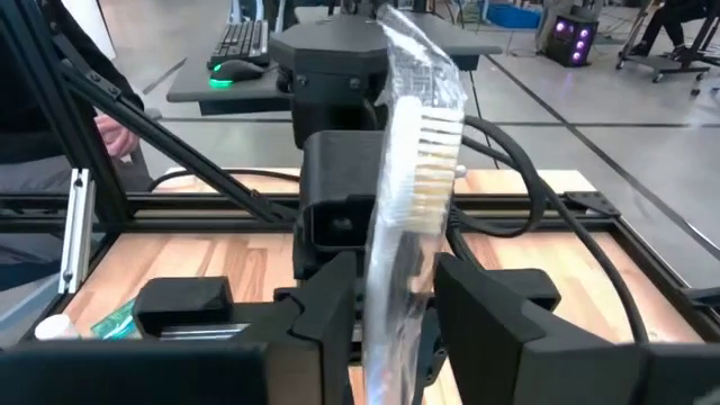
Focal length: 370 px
| the toothbrush at (x=423, y=141) target offset from the fingertips | right: 0.4 centimeters; up: 3.9 centimeters; back: 1.2 centimeters |
